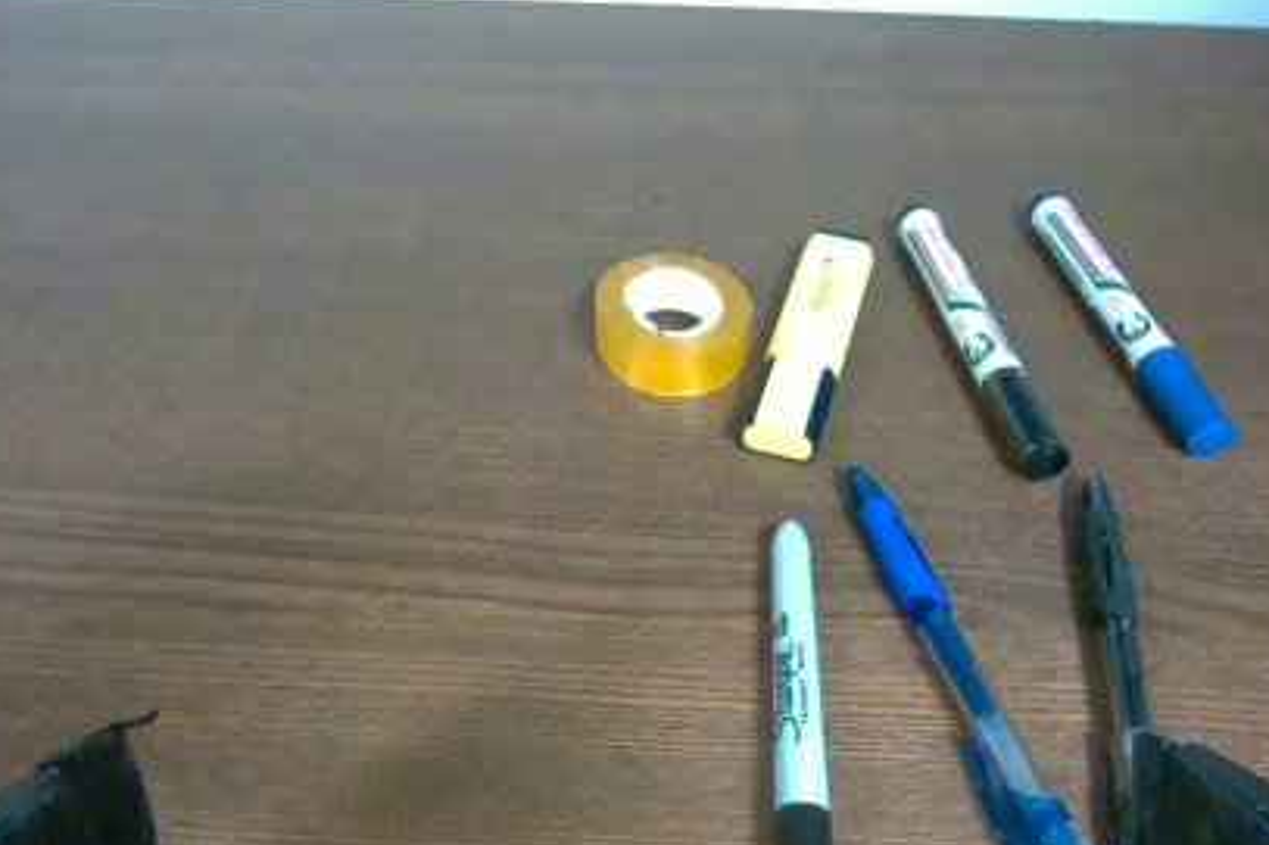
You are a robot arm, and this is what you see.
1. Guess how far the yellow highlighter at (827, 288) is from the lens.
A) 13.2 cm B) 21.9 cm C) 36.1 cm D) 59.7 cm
C)
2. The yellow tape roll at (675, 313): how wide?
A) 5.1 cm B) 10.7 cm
A)
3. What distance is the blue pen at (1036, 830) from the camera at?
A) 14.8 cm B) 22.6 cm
B)
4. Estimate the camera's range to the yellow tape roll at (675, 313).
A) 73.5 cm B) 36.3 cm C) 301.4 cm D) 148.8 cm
B)
